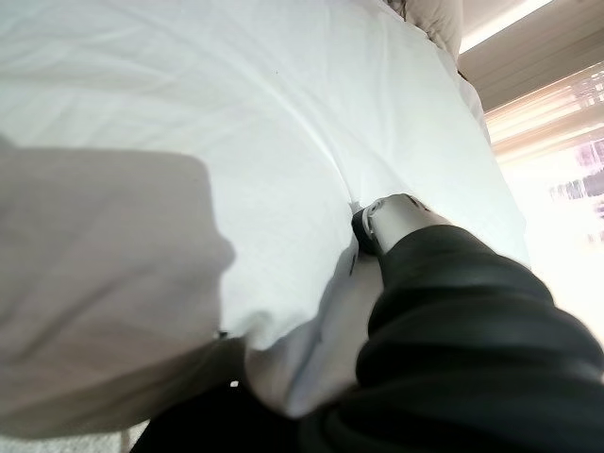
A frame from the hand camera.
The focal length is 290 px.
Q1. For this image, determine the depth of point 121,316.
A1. 120 mm

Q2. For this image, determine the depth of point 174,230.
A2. 156 mm

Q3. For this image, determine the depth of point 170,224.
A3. 158 mm

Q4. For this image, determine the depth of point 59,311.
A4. 109 mm

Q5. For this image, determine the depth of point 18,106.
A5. 141 mm

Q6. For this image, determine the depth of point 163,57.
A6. 197 mm

